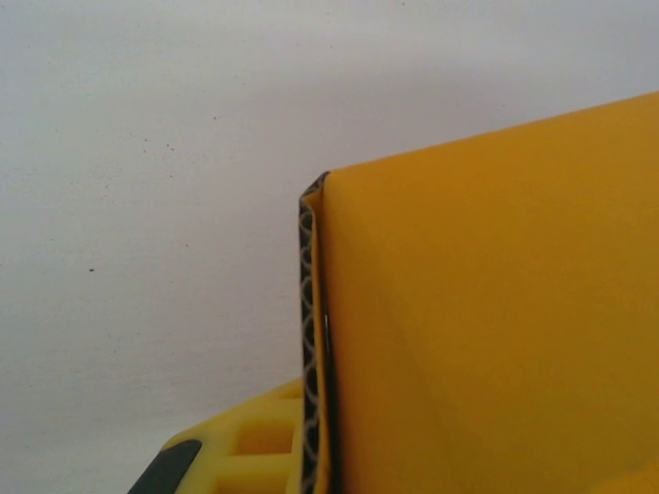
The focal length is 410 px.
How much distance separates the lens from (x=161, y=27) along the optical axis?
0.685 ft

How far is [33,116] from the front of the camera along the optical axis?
6.99 inches

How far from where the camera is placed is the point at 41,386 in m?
0.145

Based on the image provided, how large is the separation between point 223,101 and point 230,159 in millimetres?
33

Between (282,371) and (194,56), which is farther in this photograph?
(194,56)

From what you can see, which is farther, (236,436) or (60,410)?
(60,410)

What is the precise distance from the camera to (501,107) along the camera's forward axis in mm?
248

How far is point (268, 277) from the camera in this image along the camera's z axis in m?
0.178

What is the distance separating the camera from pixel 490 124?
24.2cm

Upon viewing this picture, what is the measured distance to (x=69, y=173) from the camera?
17.3 centimetres

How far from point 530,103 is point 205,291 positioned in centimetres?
22.9

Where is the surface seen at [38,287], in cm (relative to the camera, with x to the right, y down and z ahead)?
(-11.2, 1.6, 15.6)

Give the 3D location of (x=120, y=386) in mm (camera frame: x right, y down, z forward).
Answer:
(-77, 53, 151)

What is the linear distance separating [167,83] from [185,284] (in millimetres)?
103

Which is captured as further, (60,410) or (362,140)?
(362,140)

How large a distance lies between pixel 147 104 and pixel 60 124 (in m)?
0.039

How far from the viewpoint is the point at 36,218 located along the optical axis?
0.538 feet

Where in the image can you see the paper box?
(483, 310)
